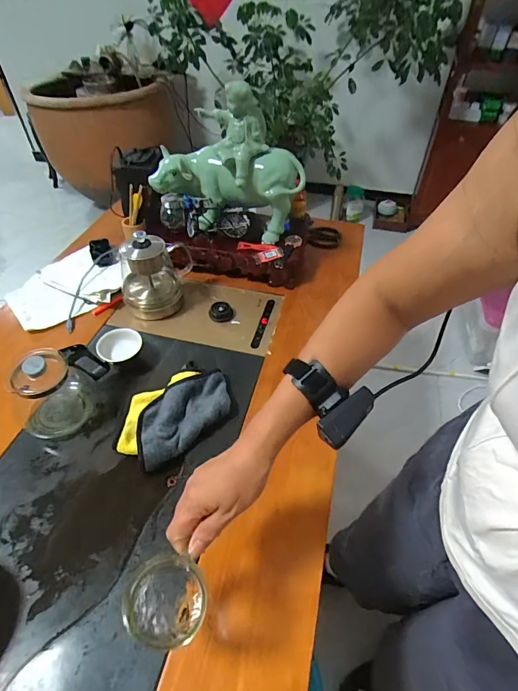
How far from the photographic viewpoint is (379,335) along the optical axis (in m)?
0.406

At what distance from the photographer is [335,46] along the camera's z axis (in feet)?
7.536

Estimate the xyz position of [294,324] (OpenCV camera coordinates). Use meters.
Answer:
(0.078, -0.045, 0.833)

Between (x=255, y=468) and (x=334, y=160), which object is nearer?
(x=255, y=468)

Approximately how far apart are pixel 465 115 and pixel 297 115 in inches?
38.40

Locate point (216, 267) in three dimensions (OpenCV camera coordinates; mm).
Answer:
(-103, -192, 927)

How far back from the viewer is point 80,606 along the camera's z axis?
479 mm

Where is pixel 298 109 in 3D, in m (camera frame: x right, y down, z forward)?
(0.226, -1.366, 2.178)

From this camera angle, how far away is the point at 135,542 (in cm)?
53.7

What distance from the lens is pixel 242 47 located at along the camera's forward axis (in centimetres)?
216.3

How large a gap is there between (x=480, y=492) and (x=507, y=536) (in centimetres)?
3.9

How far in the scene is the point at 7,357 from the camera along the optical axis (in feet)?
2.420

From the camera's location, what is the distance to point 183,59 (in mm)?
2057

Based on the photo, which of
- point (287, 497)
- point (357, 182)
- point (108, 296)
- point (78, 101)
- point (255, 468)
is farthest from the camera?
point (357, 182)

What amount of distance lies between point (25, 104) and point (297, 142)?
1.499m

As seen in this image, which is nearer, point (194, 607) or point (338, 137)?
point (194, 607)

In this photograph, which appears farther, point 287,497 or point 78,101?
point 78,101

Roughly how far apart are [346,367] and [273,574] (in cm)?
31.2

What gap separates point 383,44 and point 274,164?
1765 mm

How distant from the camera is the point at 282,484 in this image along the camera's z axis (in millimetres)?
576

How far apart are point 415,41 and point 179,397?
1983 millimetres

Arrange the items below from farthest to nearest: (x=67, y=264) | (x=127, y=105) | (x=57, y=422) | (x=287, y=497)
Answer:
(x=127, y=105) > (x=67, y=264) > (x=57, y=422) > (x=287, y=497)

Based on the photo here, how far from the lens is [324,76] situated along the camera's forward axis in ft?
6.685
